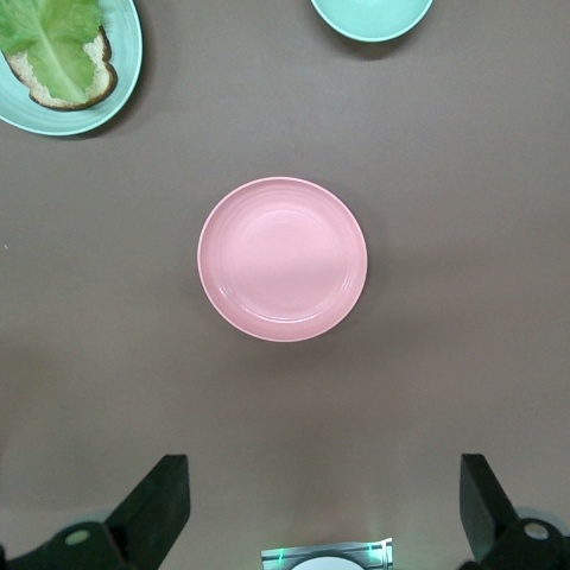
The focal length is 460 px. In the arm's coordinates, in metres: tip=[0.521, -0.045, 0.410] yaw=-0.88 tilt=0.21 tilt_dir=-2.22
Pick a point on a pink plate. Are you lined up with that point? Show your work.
Pink plate: at (282, 244)
Where the gripper would land: (329, 244)
Error right in the picture ≈ -0.058 m
Error up in the picture ≈ 0.001 m
Picture right, in the arm's axes = (cos(yaw), sin(yaw)) = (cos(-0.88), sin(-0.88)) = (0.637, -0.771)
Picture up, in the arm's axes = (-sin(yaw), cos(yaw)) = (0.771, 0.637)
Move = error right × picture right + error up × picture up = -0.058 × (0.637, -0.771) + 0.001 × (0.771, 0.637) = (-0.036, 0.045) m
Target = tip + move = (0.521, -0.045) + (-0.036, 0.045) = (0.485, 0.000) m
Length of the move = √((-0.036)² + 0.045²) = 0.058 m
Lined up (within 0.02 m)? 0.058 ≥ 0.02, so no
